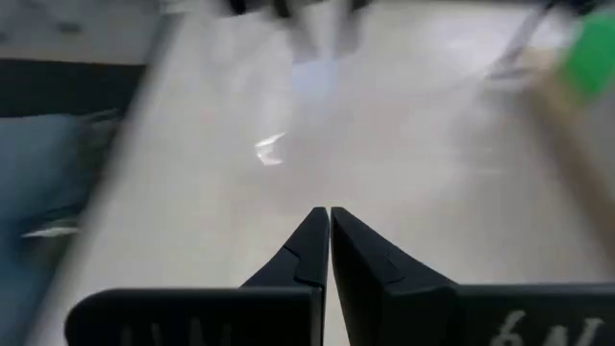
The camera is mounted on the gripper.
> What distance is the spot at pixel (x=537, y=92) from the camera at, in centimeters? Roughly is fine. Number only.
42
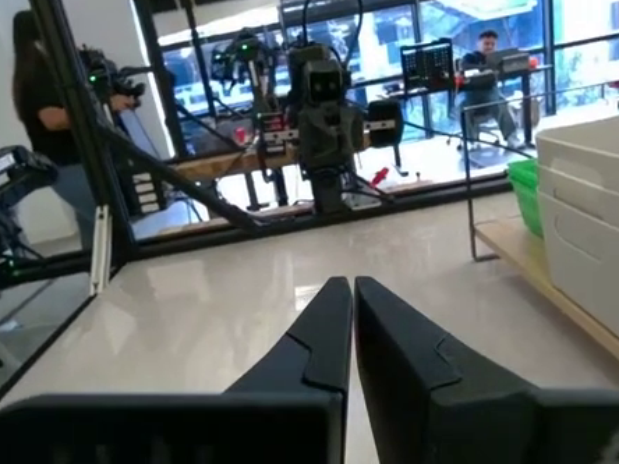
> What distance is the spot at pixel (x=144, y=376) from the camera at, in centimeters? Roughly is fine. Number only.
44
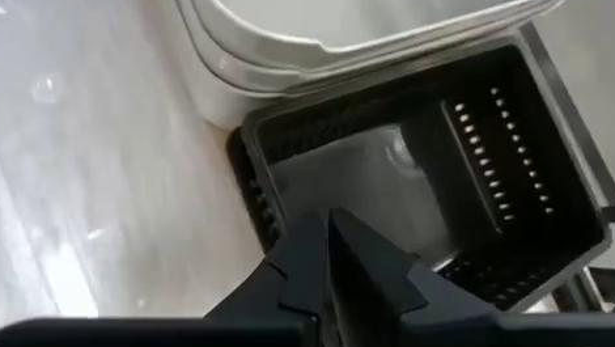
> What distance is the spot at pixel (x=169, y=151) from the camera at, in centimeters? Roughly is fine. Number only.
27
